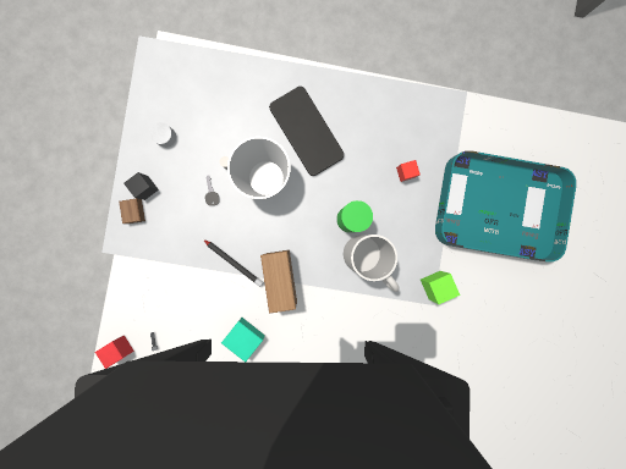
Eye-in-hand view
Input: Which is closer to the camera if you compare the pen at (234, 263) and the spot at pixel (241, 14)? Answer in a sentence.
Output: The closer one is the pen at (234, 263).
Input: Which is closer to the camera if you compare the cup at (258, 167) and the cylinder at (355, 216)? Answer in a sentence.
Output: The closer one is the cylinder.
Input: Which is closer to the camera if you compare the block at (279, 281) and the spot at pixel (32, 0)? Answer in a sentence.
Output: The closer one is the block at (279, 281).
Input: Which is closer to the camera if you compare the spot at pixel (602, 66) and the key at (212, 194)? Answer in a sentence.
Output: The closer one is the key at (212, 194).
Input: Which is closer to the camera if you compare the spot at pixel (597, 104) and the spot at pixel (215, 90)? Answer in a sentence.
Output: The closer one is the spot at pixel (215, 90).
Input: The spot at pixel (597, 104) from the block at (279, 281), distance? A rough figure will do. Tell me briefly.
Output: Roughly 187 centimetres.
